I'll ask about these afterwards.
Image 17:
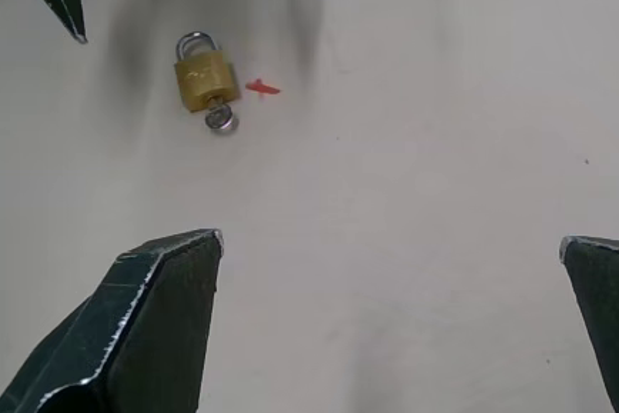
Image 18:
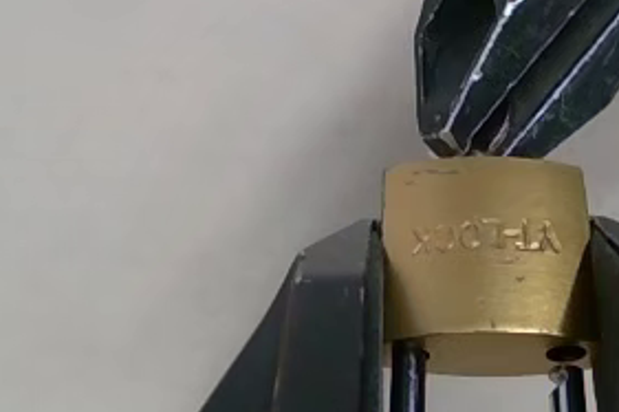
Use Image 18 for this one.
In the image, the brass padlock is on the right.
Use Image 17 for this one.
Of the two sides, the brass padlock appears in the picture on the left.
